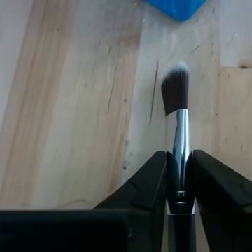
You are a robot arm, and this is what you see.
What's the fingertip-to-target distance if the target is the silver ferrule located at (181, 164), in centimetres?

approx 1.8 cm

